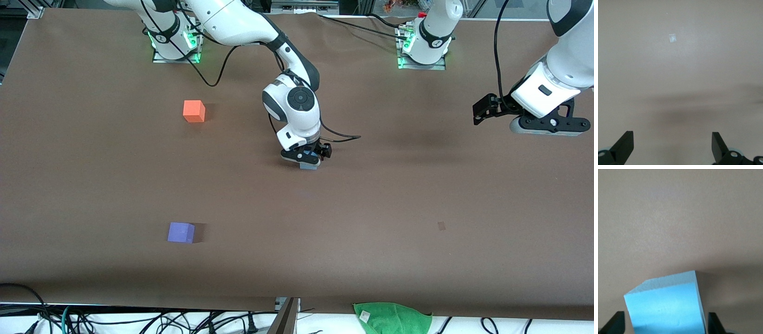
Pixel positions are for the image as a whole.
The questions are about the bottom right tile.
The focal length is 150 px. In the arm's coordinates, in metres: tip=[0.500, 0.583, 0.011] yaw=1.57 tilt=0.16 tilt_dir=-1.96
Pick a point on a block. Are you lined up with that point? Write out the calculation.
Block: pixel (667, 315)
Going straight down, the gripper lands at: (667, 315)
Error right in the image ≈ 0.009 m
Error up in the image ≈ 0.020 m
Image right, in the arm's axes = (cos(yaw), sin(yaw)) = (cos(1.57), sin(1.57)) = (0.001, 1.000)
Image up, in the arm's axes = (-sin(yaw), cos(yaw)) = (-1.000, 0.001)
Move = error right × image right + error up × image up = 0.009 × (0.001, 1.000) + 0.020 × (-1.000, 0.001) = (-0.020, 0.009) m
Goal = tip + move = (0.500, 0.583) + (-0.020, 0.009) = (0.480, 0.592) m
Length of the move = √((-0.020)² + 0.009²) = 0.022 m
Lined up (within 0.02 m)? 0.022 ≥ 0.02, so no
